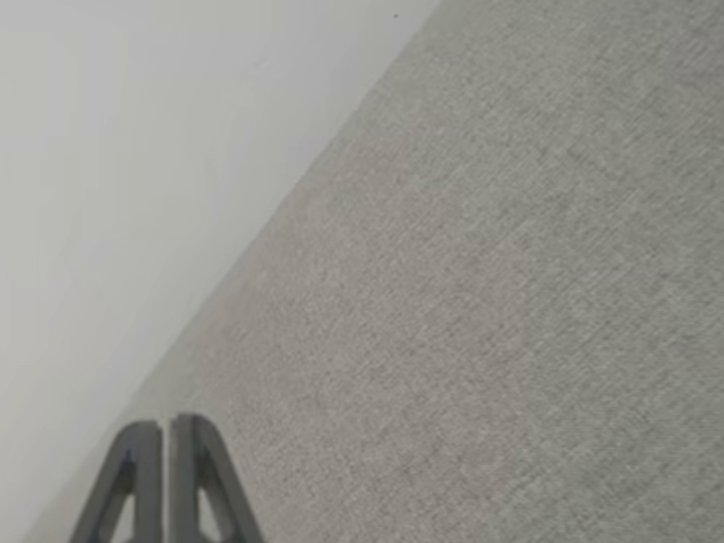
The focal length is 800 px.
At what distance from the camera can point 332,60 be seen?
0.59 meters

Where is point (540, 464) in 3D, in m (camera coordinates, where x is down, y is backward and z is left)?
(0.048, -0.217, -0.043)

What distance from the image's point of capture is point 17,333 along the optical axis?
584 millimetres

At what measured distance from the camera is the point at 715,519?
0.598 feet

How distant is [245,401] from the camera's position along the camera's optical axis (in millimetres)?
338

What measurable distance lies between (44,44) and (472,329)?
0.39 meters

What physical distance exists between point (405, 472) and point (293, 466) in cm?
5.5

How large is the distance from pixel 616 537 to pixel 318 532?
0.321 feet

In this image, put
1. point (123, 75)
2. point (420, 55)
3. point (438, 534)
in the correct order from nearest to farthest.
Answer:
point (438, 534) → point (420, 55) → point (123, 75)

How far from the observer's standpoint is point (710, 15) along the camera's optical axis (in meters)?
0.26

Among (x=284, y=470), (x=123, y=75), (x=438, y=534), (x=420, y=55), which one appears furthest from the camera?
(x=123, y=75)

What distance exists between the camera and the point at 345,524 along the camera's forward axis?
0.830 feet

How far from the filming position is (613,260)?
0.23m

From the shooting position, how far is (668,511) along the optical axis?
18.9 cm

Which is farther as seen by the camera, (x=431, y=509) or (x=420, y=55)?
(x=420, y=55)

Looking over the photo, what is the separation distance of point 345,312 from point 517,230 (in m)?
0.07

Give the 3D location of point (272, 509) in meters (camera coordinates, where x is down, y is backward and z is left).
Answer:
(0.084, -0.283, 0.031)

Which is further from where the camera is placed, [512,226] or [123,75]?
[123,75]

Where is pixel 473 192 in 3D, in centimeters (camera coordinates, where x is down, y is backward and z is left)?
(-2.7, -29.6, -3.6)

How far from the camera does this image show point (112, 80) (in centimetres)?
54.3

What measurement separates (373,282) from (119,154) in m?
0.32

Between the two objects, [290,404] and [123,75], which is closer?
[290,404]

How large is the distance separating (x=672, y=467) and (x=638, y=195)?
0.256 feet
